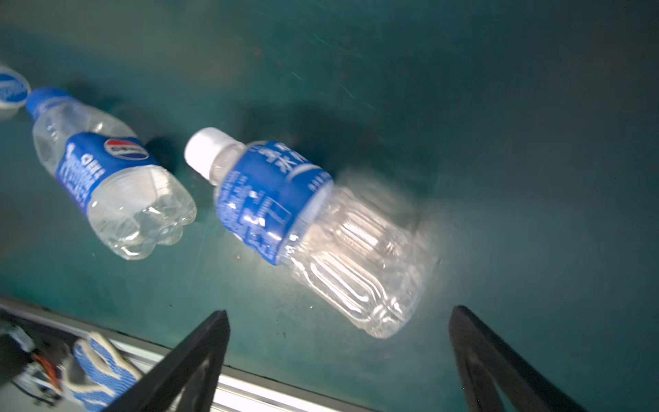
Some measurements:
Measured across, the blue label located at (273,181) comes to 1.8 in.
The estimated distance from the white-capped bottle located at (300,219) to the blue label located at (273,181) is 1.0 in.
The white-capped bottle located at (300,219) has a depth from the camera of 5.0 in.
